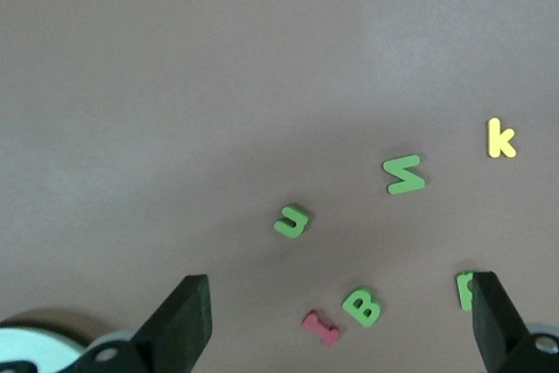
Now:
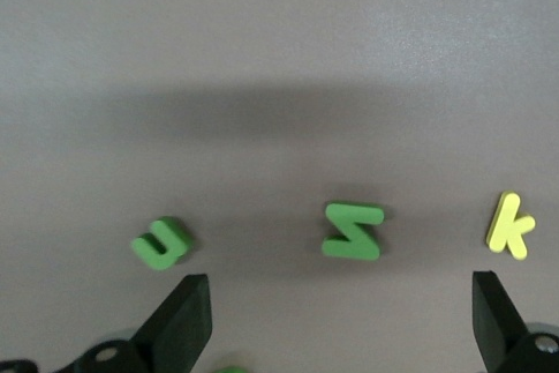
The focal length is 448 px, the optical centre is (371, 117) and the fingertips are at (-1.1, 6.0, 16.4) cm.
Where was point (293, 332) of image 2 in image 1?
[388, 251]
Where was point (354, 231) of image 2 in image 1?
[404, 173]
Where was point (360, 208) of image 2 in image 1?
[403, 158]
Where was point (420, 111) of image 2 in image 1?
[419, 88]
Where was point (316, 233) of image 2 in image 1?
[382, 183]
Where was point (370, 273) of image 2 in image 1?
[423, 197]
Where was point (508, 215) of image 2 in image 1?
[495, 132]
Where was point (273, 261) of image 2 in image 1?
[362, 210]
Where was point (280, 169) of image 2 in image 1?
[347, 151]
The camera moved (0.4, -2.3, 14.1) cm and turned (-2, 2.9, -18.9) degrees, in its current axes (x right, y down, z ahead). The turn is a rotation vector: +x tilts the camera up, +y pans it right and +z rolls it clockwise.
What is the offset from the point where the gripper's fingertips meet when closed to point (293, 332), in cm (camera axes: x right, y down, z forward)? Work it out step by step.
Same point in image 1: (388, 251)
Lens distortion: small
Without the rotation = (388, 251) rotated by (2, -2.9, 18.9) degrees = (324, 229)
Disparity in y = 229 - 332 = -103 px
Pixels from centre = 229 - 117 = 112 px
Depth = (focal length × move down - pixels from centre × move ahead) / disparity = (448 × (-2.3) - 112 × 14.1) / (-103) = (-1030.4 - 1579.2) / (-103) = -2609.6 / (-103) = 25.3 cm
Right of the camera = (x - centre x) × depth / focal length = (293 - 371) × 25.3 / 448 = -4.4 cm
Down from the camera = (y - centre y) × depth / focal length = (332 - 117) × 25.3 / 448 = 12.1 cm
From the fingertips = (right, down, depth) - fingertips = (-4.4, 12.1, 25.3) - (-1.1, 6.0, 16.4) = (-3.3, 6.1, 8.9) cm
Between the fingers? no
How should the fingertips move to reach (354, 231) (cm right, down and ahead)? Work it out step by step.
Same point in image 1: (404, 173)
Lens distortion: small
Without the rotation = (404, 173) rotated by (2, -2.9, 18.9) degrees = (364, 161)
Disparity in y = 161 - 231 = -70 px
Pixels from centre = 161 - 117 = 44 px
Depth = (focal length × move down - pixels from centre × move ahead) / disparity = (448 × (-2.3) - 44 × 14.1) / (-70) = (-1030.4 - 620.4) / (-70) = -1650.8 / (-70) = 23.6 cm
Right of the camera = (x - centre x) × depth / focal length = (354 - 371) × 23.6 / 448 = -0.9 cm
Down from the camera = (y - centre y) × depth / focal length = (231 - 117) × 23.6 / 448 = 6.0 cm
From the fingertips = (right, down, depth) - fingertips = (-0.9, 6.0, 23.6) - (-1.1, 6.0, 16.4) = (0.2, 0.0, 7.2) cm
Between the fingers? no
